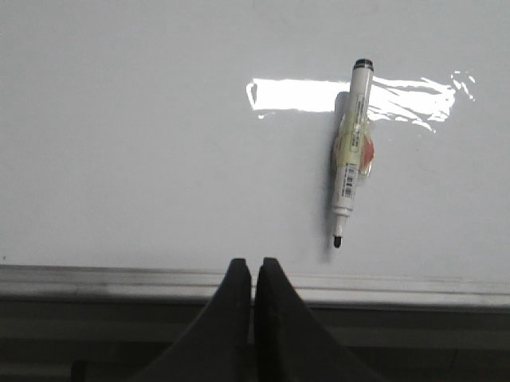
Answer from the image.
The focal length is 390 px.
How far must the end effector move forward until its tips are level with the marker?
17.3 centimetres.

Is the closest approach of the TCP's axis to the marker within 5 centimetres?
Nope.

